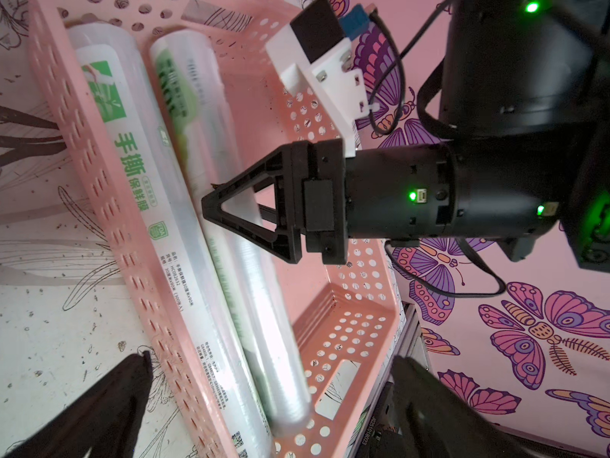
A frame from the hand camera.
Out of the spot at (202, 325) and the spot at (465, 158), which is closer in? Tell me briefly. Going with the spot at (465, 158).
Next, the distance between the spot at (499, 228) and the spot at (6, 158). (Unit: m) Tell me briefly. Around 0.267 m.
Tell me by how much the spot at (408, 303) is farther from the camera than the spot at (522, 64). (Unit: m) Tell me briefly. 0.538 m behind.
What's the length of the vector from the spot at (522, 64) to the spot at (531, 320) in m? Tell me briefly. Looks like 0.582 m.
